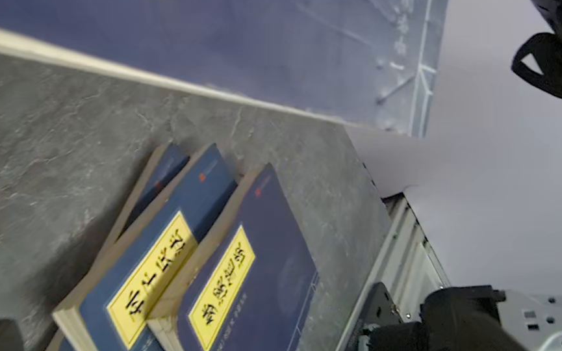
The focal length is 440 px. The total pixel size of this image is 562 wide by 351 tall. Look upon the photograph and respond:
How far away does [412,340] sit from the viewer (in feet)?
1.586

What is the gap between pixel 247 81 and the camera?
86 mm

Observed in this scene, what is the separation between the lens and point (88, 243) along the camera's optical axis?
295 millimetres

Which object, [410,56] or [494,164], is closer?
[410,56]

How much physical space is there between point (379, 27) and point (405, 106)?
2.3cm

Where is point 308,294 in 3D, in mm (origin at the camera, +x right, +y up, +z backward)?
(23, -99, -440)

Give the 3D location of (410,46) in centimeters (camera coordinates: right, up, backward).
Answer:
(3.5, 3.3, -12.0)

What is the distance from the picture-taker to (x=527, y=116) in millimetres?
645

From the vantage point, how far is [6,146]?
0.265m

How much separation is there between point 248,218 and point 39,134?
0.571 feet

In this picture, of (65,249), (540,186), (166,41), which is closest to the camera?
(166,41)

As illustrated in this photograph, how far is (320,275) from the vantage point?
1.670ft

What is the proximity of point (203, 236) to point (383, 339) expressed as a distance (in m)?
0.249

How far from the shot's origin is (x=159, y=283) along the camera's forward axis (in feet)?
0.990

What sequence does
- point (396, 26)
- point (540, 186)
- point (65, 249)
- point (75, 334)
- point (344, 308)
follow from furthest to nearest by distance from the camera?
1. point (540, 186)
2. point (344, 308)
3. point (65, 249)
4. point (75, 334)
5. point (396, 26)

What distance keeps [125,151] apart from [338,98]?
270mm

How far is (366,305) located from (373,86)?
1.572 ft

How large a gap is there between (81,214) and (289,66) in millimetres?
251

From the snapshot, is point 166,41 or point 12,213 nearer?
point 166,41

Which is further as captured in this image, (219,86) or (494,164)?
(494,164)

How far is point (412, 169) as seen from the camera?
0.737 metres

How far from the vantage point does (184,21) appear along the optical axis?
0.244 feet

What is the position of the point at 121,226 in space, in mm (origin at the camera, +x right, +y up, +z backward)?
(-113, -32, -306)
